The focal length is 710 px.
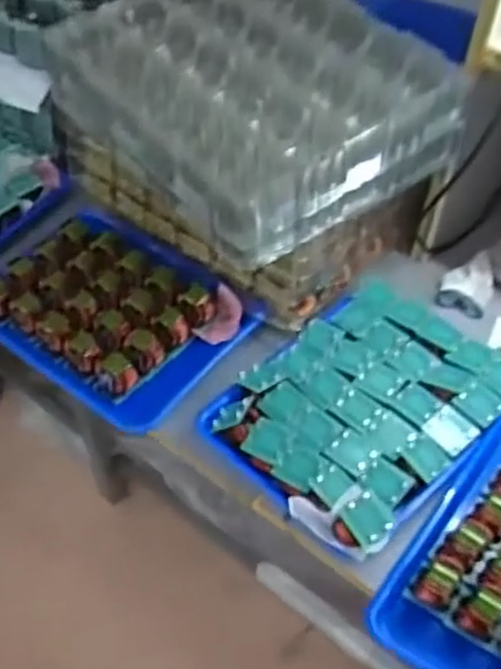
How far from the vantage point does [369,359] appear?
866 mm

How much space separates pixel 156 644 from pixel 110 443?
18.12 inches

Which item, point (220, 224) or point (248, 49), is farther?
point (248, 49)

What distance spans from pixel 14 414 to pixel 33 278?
85.2 cm

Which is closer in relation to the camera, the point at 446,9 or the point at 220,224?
the point at 220,224

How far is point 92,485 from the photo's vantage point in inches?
64.50

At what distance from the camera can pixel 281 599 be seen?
1.307 metres

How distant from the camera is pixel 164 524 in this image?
1548 mm

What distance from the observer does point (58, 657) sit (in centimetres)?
147.9

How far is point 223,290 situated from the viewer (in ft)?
3.054

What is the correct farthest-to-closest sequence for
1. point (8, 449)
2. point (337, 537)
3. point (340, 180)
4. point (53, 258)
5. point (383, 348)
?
1. point (8, 449)
2. point (53, 258)
3. point (383, 348)
4. point (340, 180)
5. point (337, 537)

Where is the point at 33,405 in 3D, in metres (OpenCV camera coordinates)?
(-0.531, 0.174, 1.696)

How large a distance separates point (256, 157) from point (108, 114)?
0.196 m

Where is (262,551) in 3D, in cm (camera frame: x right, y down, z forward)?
(2.3, 39.8, 125.6)

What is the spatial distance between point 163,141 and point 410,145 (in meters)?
0.266

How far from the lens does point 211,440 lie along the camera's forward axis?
78.8cm

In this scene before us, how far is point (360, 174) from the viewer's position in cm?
80.4

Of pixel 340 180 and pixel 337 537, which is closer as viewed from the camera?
pixel 337 537

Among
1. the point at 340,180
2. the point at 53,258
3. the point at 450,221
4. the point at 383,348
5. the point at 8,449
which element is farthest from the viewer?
the point at 8,449

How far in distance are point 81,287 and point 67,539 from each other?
87.8cm

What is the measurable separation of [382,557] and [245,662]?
0.804m

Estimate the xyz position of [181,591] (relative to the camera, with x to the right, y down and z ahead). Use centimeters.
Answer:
(-15.2, 56.9, 149.0)

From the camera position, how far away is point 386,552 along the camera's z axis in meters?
0.716
